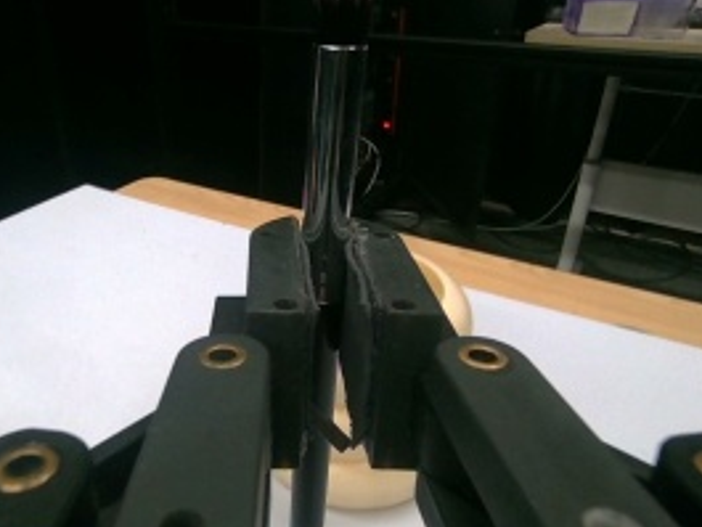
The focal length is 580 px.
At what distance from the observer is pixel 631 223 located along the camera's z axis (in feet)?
6.66

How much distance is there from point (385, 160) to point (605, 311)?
5.544 feet

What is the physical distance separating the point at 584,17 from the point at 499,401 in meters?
1.24

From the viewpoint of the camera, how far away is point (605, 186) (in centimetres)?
166.3

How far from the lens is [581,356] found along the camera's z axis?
388mm

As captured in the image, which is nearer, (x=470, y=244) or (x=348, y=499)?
(x=348, y=499)

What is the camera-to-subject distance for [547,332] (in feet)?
1.35

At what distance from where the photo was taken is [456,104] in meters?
1.75

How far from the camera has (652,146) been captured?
1589 mm

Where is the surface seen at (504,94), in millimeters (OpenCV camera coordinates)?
(479, -539, 1892)

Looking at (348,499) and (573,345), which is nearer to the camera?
(348,499)

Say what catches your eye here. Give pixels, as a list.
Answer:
- upright makeup brush (332, 136)

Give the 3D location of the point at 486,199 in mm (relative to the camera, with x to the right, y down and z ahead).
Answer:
(464, -224, 2094)

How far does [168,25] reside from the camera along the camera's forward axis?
1.35 meters

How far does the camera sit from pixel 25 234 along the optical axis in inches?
20.29

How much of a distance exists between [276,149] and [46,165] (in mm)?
606

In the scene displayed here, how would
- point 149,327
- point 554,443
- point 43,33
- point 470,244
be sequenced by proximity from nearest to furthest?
point 554,443, point 149,327, point 43,33, point 470,244

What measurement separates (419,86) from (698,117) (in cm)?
75.7
